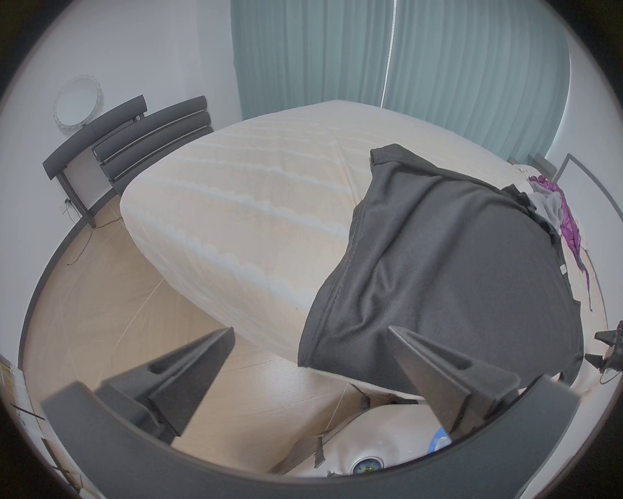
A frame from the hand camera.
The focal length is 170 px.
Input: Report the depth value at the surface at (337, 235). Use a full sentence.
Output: The distance from the camera to the surface at (337, 235) is 166 mm.
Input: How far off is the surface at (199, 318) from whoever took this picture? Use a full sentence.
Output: From the viewpoint of this photo, the surface at (199, 318) is 493 mm away.
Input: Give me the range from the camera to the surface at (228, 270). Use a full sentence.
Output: The depth of the surface at (228, 270) is 154 mm.
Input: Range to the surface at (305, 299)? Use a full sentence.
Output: The z-distance from the camera to the surface at (305, 299) is 134 mm.
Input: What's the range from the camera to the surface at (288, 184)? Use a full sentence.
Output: The estimated depth of the surface at (288, 184) from the camera is 216 mm.
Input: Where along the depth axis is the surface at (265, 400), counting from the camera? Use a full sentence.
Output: The distance from the camera to the surface at (265, 400) is 365 mm.
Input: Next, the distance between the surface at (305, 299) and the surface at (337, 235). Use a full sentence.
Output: distance from the surface at (305, 299) to the surface at (337, 235) is roughly 70 mm
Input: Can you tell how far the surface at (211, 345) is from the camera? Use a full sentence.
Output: The depth at the surface at (211, 345) is 68 mm.
